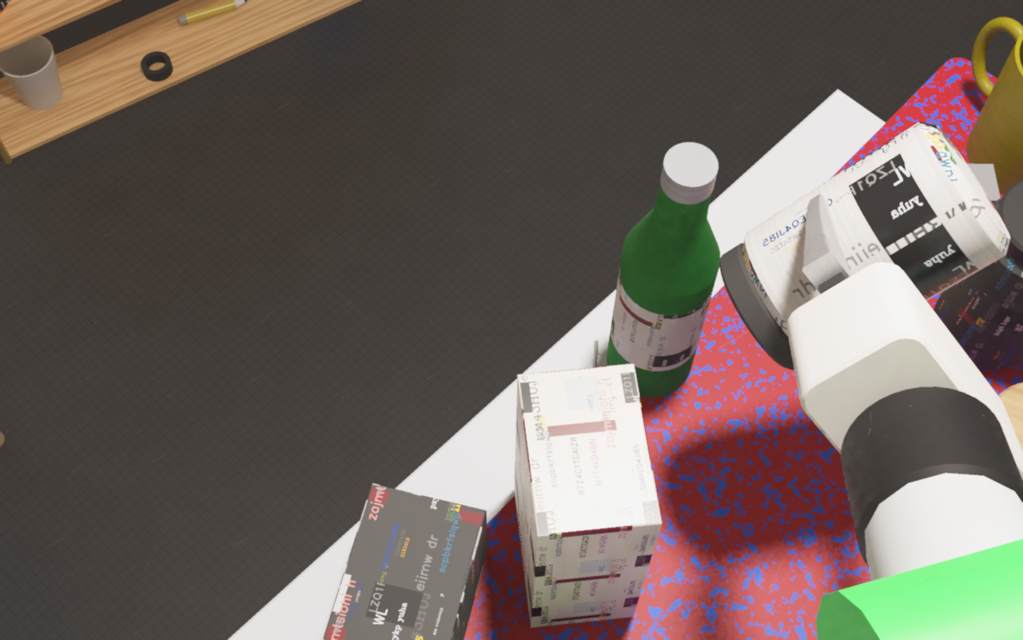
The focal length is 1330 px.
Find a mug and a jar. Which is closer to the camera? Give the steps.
Mug: at (1000, 109), depth: about 95.7 cm
Jar: at (873, 222), depth: about 66.3 cm
Depths: 66.3 < 95.7
Closer: jar
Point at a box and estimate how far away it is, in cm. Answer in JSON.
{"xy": [583, 494], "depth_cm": 70.4}
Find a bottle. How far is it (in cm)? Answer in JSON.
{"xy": [667, 276], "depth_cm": 78.8}
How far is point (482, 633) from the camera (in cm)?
83.7
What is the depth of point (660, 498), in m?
0.882
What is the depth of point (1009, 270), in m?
0.829
